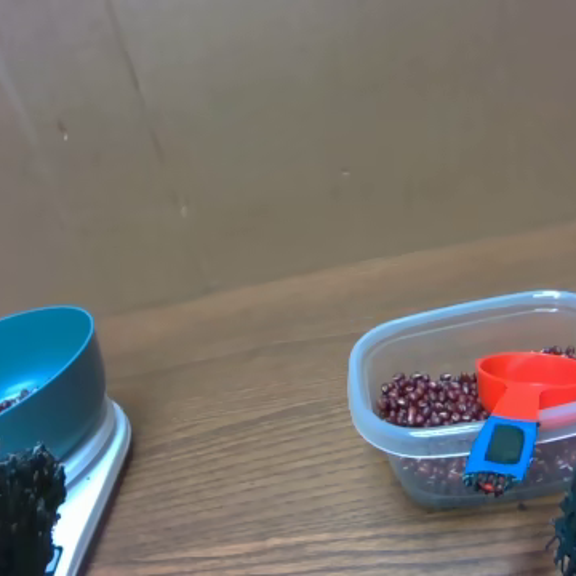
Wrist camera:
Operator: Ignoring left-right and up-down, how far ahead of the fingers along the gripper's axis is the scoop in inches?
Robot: 3.5 in.
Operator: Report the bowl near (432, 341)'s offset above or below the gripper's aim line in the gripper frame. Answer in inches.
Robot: 4.2 in down.
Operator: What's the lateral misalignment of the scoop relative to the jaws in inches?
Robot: 2.8 in right.
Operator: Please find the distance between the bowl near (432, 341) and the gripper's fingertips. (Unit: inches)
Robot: 10.4 in.
